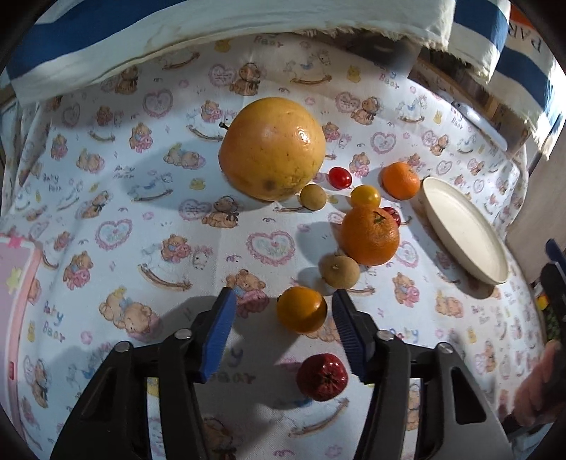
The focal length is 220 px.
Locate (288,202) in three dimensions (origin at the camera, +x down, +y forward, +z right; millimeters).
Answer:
(-31, 197, 6)

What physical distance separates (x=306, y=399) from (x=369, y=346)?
6.0 cm

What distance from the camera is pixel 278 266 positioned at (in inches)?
5.96

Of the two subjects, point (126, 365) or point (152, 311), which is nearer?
point (126, 365)

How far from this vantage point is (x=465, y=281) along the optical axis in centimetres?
18.1

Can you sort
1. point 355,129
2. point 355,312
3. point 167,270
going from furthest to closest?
point 355,129 → point 167,270 → point 355,312

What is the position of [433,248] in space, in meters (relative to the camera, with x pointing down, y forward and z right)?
(0.014, 0.203, 0.173)

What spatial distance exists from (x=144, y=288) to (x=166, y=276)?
0.058 ft

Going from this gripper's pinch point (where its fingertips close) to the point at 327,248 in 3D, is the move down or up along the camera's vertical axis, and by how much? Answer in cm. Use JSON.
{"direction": "up", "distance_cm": 2.5}

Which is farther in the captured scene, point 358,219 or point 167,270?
point 358,219

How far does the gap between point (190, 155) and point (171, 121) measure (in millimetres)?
46

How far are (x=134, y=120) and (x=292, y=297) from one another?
23.7 cm

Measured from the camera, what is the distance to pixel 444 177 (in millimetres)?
273

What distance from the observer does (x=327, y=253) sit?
0.168 m

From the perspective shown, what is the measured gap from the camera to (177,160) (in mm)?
203

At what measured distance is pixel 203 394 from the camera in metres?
0.088

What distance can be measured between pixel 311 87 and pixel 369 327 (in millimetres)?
211

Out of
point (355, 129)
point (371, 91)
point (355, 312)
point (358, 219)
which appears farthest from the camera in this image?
point (355, 129)

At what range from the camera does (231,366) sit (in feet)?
0.334

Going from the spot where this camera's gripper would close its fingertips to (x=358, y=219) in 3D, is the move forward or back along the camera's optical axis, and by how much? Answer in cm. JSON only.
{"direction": "forward", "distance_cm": 2.2}

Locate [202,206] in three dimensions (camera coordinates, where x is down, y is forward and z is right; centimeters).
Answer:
(-2.5, 17.4, -6.7)

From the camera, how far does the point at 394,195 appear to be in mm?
240

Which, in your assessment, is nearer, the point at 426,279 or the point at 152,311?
the point at 152,311

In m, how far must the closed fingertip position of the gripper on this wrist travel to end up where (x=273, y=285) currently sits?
0.012

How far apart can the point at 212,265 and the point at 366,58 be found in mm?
246

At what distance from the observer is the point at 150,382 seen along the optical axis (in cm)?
8.3

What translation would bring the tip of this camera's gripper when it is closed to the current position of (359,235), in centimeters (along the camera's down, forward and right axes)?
(-3.6, 1.9, 5.6)
